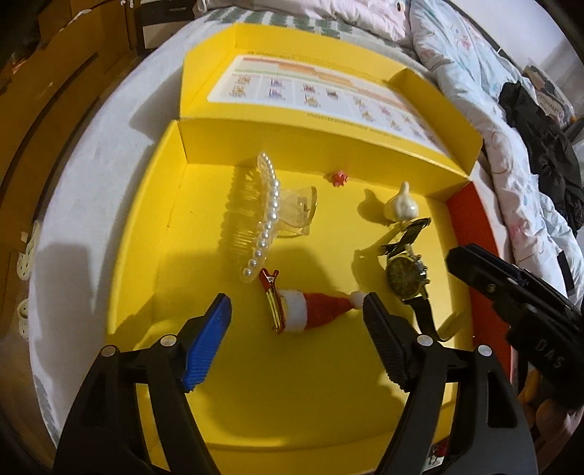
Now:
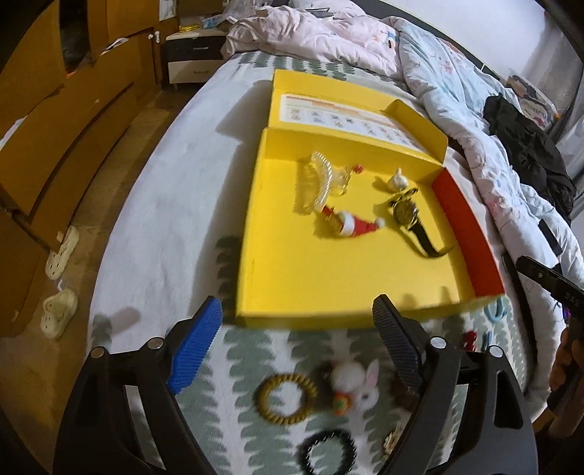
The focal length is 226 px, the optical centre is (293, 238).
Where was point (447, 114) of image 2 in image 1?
[467, 95]
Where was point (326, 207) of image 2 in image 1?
[262, 273]
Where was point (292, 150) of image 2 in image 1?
[226, 148]
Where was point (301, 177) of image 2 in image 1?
[237, 197]
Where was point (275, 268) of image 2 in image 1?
hidden
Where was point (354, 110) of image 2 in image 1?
[344, 78]
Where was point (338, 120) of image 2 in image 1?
[312, 94]
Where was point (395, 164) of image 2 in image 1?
[399, 172]
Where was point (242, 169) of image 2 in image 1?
hidden
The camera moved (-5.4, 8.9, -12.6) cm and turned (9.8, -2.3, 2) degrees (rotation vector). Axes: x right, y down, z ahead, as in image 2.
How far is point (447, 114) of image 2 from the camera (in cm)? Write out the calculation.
Match in image 1: (467, 95)
Lens distortion: too large to triangulate
Depth by eye ≈ 51.4 cm
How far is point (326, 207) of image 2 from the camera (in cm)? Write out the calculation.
Match in image 1: (262, 273)
Lens distortion: small
Without the rotation = (262, 273) rotated by (-9.8, 2.3, -2) degrees = (272, 315)
Shift in y = 315 - 207 = 108 px
Pixels from centre = 315 - 238 = 77 px
Depth = (focal length × move down - pixels from centre × move ahead) / shift = (226 × 8.9 - 77 × (-12.6)) / 108 = (2011.4 - (-970.2)) / 108 = 2981.6 / 108 = 27.6 cm
